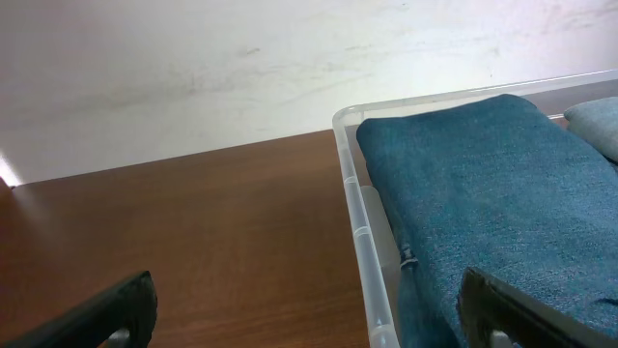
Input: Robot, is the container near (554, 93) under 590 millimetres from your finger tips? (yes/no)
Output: Yes.
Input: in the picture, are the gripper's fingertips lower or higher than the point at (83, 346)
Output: Higher.
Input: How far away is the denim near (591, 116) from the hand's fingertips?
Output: Around 30.4 centimetres.
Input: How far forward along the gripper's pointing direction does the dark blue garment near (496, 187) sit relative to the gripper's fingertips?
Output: Around 10.9 centimetres.
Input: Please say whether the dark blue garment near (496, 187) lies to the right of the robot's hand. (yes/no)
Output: Yes.
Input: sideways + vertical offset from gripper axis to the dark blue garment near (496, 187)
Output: 12.3 centimetres right; 2.5 centimetres down.
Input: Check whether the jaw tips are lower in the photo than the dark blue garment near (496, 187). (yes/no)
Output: Yes.
